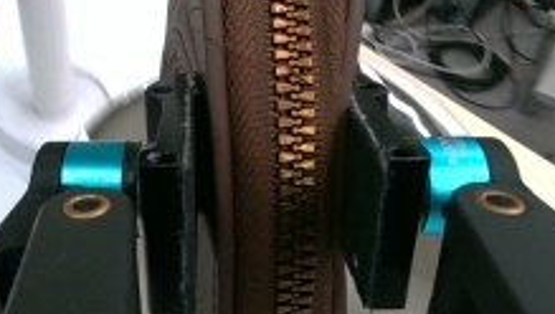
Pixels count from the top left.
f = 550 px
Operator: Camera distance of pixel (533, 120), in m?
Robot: 1.39 metres
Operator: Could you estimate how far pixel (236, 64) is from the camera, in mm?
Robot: 97 millimetres
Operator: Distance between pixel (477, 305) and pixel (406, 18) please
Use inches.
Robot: 63 inches
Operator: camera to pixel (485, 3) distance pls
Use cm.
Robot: 161 centimetres
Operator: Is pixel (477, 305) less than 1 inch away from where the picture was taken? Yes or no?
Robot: no
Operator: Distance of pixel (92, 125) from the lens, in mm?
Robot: 260 millimetres
